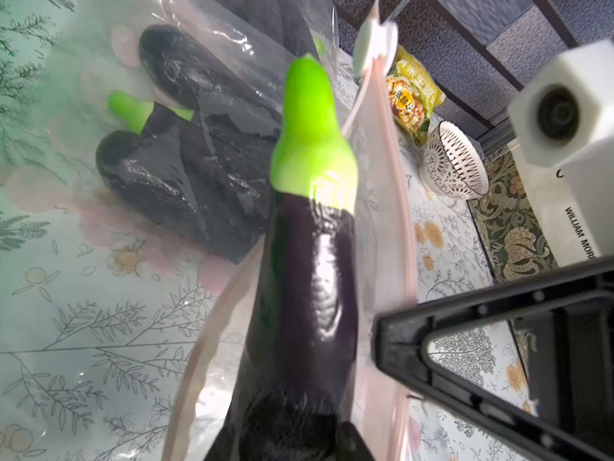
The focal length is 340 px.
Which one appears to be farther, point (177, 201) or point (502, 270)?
point (502, 270)

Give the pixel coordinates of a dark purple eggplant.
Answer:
(308, 284)

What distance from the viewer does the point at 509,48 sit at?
2.079 feet

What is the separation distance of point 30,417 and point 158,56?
22.3cm

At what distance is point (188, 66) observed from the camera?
0.25 m

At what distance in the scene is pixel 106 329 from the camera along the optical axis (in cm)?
19.0

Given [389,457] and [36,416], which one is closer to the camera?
[389,457]

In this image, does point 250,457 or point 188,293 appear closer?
point 250,457

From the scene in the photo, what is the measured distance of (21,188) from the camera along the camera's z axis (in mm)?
190

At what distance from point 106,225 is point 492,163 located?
1.891 ft

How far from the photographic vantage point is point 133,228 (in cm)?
22.4

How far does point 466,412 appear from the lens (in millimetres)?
98

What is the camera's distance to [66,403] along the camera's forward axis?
0.17m

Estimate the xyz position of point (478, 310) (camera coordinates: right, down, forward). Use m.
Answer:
(0.052, 0.023, 0.109)

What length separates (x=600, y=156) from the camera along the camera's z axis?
5.08 inches

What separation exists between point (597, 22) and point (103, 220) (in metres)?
0.80

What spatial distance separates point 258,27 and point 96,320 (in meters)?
0.29

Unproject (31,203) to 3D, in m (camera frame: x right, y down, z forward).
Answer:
(-0.163, -0.015, 0.191)
